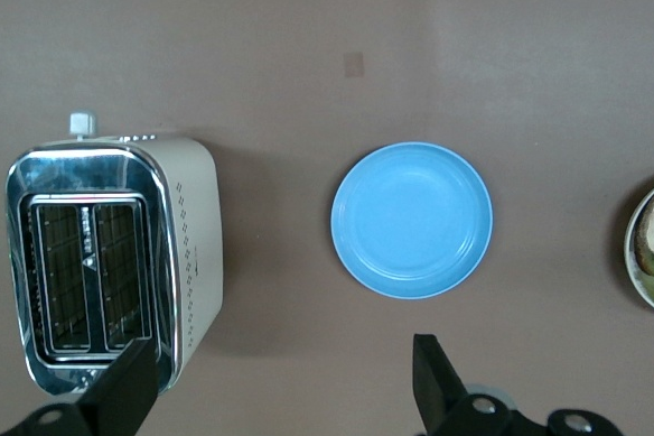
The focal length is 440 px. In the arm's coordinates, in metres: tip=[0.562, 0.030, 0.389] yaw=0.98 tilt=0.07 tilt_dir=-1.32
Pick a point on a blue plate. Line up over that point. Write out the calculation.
Blue plate: pixel (411, 218)
Where the gripper would land: (322, 185)
Gap right in the image ≈ 0.113 m
Gap up in the image ≈ -0.041 m
Image right, in the arm's axes = (cos(yaw), sin(yaw)) = (cos(0.98), sin(0.98)) = (0.557, 0.830)
Image up, in the arm's axes = (-sin(yaw), cos(yaw)) = (-0.830, 0.557)
Move = gap right * image right + gap up * image up = 0.113 * (0.557, 0.830) + (-0.041) * (-0.830, 0.557) = (0.097, 0.071) m
Goal = tip + move = (0.562, 0.030) + (0.097, 0.071) = (0.659, 0.101) m
Length of the move = sqrt(0.097^2 + 0.071^2) = 0.120 m
Lined up before moving (within 0.02 m)? 0.120 >= 0.02, so no
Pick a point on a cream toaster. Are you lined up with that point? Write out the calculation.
Cream toaster: pixel (111, 256)
Where the gripper would land: (322, 185)
Gap right in the image ≈ -0.190 m
Gap up in the image ≈ -0.036 m
Image right, in the arm's axes = (cos(yaw), sin(yaw)) = (cos(0.98), sin(0.98)) = (0.557, 0.830)
Image up, in the arm's axes = (-sin(yaw), cos(yaw)) = (-0.830, 0.557)
Move = gap right * image right + gap up * image up = -0.190 * (0.557, 0.830) + (-0.036) * (-0.830, 0.557) = (-0.076, -0.178) m
Goal = tip + move = (0.562, 0.030) + (-0.076, -0.178) = (0.486, -0.148) m
Length of the move = sqrt((-0.076)^2 + (-0.178)^2) = 0.194 m
Lined up (within 0.02 m)? 0.194 >= 0.02, so no
